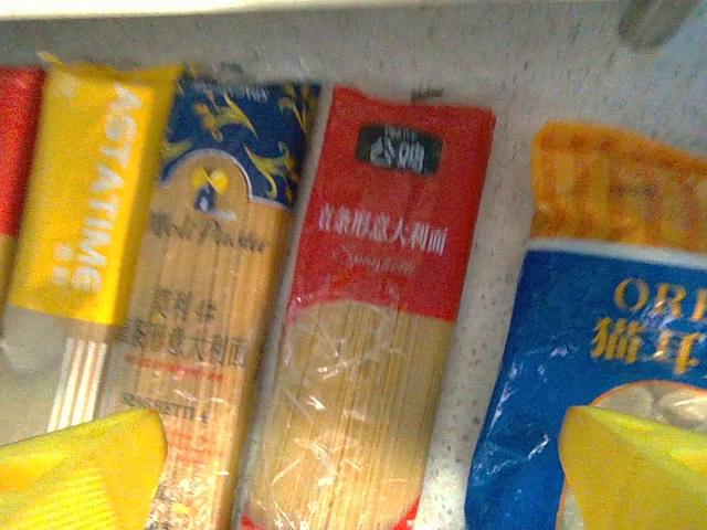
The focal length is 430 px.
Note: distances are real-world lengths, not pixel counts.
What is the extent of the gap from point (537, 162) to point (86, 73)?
0.815 feet

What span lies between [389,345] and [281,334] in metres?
0.056

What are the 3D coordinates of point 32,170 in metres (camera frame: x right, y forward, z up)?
(-0.188, 0.249, 0.058)

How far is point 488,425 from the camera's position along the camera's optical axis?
0.191 metres

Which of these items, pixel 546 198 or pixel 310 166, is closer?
pixel 546 198

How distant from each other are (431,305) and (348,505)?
100 millimetres

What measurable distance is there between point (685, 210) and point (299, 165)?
0.172 metres

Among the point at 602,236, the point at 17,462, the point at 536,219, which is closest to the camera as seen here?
the point at 17,462

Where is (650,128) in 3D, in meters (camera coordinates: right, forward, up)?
(0.147, 0.213, 0.070)

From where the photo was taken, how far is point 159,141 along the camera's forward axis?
0.240 metres

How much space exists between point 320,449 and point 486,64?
0.215 meters

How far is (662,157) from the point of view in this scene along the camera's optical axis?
6.72 inches

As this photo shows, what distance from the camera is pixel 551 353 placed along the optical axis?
0.177 metres

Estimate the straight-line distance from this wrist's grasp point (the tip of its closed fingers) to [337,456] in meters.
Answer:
0.118

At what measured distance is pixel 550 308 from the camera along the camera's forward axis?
0.587 feet

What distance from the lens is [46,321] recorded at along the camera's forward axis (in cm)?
23.1

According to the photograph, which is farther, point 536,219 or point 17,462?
point 536,219

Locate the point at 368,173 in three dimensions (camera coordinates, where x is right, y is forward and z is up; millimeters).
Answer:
(6, 205, 45)

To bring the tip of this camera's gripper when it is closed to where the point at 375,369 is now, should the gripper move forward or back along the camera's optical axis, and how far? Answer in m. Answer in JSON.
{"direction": "forward", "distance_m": 0.106}

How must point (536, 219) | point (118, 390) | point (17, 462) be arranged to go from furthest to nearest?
point (118, 390) → point (536, 219) → point (17, 462)

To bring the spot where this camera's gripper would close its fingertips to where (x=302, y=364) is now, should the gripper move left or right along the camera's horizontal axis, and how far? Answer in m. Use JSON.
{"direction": "left", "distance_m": 0.026}

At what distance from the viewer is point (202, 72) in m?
0.249

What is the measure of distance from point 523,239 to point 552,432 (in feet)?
0.302

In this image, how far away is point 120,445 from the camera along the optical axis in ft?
0.253

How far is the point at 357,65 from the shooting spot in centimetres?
24.4

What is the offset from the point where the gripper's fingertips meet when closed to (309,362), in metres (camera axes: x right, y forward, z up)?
(-0.023, 0.111, -0.009)

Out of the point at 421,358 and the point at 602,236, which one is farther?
the point at 421,358
